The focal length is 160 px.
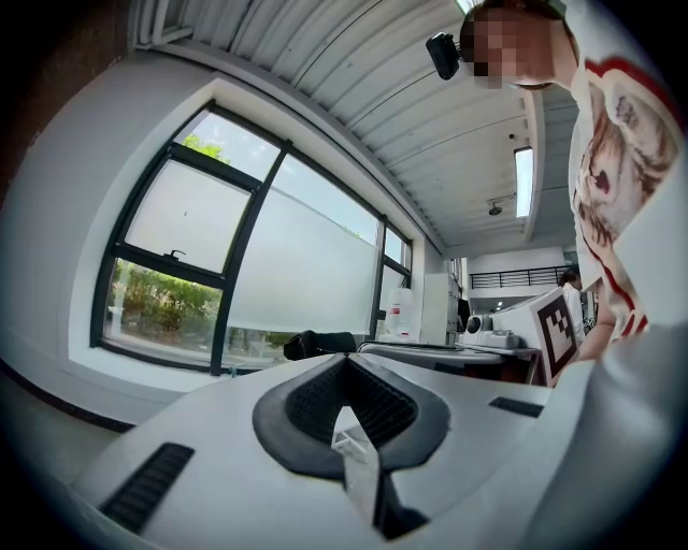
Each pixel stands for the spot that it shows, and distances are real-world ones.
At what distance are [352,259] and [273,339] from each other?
1.30 m

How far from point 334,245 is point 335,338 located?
3.672ft

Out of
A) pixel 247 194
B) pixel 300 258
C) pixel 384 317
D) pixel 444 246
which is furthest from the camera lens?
pixel 444 246

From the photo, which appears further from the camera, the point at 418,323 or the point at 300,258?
the point at 418,323

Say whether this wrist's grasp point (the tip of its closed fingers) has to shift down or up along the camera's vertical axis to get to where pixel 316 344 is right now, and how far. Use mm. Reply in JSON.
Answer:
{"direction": "down", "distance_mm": 418}

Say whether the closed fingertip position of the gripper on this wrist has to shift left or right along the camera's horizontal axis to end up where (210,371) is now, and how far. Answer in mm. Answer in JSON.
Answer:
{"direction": "left", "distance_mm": 952}

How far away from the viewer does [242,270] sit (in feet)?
3.88

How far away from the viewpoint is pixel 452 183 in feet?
6.66

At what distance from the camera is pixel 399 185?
2294 mm

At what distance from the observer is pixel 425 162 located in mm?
1833

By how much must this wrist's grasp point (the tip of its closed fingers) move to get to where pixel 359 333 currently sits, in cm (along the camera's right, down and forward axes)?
(16.8, 72.5, 190.8)

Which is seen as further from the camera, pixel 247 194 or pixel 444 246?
pixel 444 246

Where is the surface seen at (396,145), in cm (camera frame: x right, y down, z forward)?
(63.0, -160.9, 168.6)

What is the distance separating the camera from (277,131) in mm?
1336

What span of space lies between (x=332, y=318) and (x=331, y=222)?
1118mm

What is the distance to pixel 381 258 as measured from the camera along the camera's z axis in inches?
95.25

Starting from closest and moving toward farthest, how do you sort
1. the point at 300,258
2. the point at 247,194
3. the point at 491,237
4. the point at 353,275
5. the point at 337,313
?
1. the point at 247,194
2. the point at 300,258
3. the point at 337,313
4. the point at 353,275
5. the point at 491,237

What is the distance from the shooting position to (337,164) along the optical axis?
5.818ft

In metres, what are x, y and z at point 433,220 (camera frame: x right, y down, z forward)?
(1.809, -1.088, 3.032)

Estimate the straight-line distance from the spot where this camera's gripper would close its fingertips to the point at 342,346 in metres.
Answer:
1.10

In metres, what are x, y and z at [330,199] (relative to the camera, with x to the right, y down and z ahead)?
(-0.192, -0.929, 1.925)

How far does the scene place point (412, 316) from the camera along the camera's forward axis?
62.55 inches

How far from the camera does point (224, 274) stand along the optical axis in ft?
3.42

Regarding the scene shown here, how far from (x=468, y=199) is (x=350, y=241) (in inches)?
85.35

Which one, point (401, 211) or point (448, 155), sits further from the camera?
point (401, 211)

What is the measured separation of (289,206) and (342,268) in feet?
2.97

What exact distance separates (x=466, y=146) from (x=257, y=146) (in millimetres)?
2374
